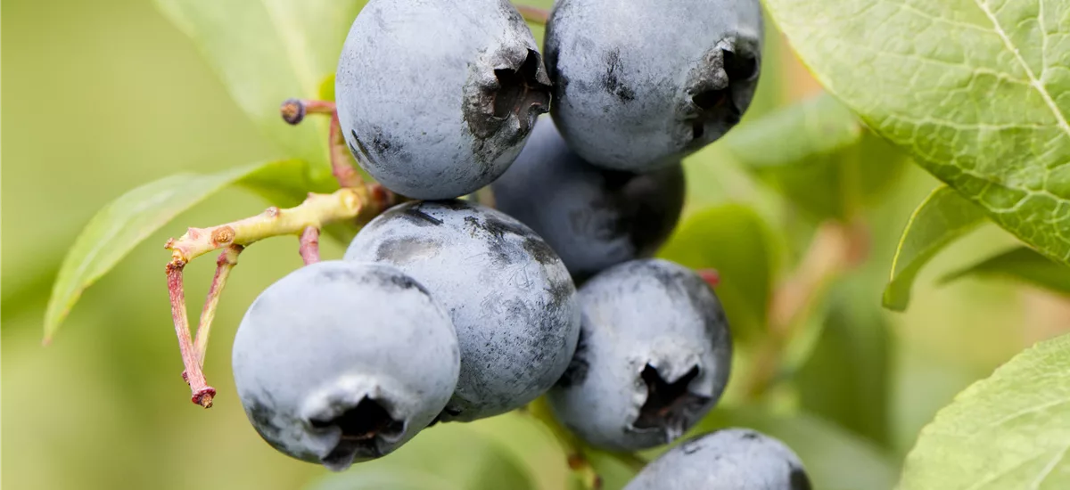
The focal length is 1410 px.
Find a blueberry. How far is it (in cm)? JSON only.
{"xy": [485, 298], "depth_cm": 9.0}
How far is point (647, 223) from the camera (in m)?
0.109
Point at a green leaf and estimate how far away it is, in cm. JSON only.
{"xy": [135, 229], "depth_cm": 10.5}
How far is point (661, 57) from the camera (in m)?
0.094
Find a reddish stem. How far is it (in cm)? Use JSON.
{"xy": [185, 337], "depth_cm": 8.5}
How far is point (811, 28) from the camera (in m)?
0.090
